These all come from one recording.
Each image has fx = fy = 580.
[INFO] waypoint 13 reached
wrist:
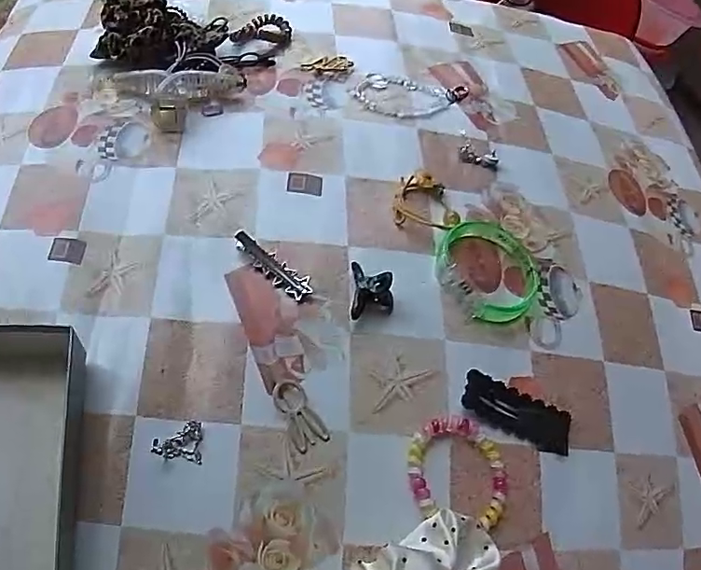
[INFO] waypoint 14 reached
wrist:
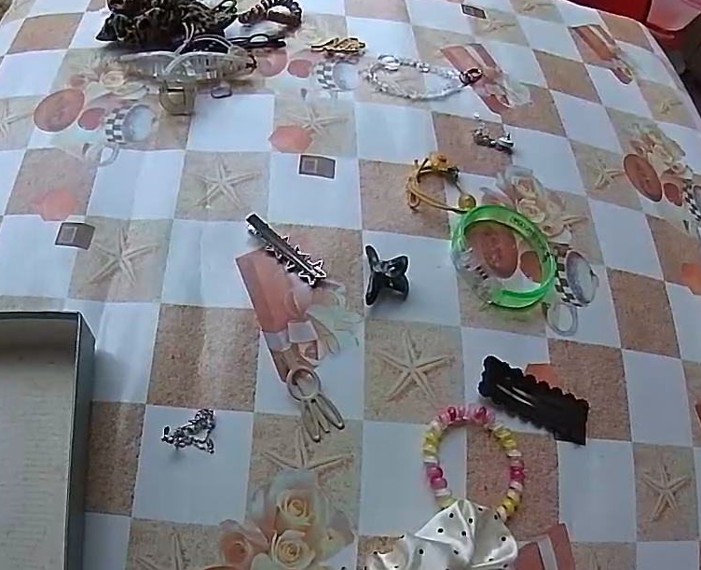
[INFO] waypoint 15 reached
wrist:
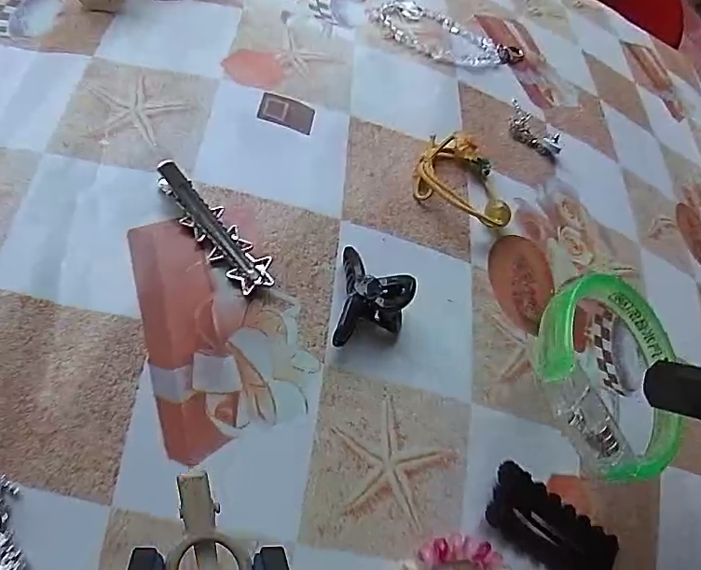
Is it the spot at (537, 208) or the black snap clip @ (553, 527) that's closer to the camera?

The black snap clip @ (553, 527) is closest.

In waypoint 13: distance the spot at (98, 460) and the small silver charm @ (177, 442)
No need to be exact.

Looks like 5 cm.

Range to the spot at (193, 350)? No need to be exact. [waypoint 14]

It's 34 cm away.

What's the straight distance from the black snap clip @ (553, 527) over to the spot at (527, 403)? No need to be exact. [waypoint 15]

I'd say 5 cm.

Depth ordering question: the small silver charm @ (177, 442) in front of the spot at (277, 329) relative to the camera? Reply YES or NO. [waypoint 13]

YES

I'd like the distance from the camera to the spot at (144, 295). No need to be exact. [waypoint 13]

Close to 36 cm.

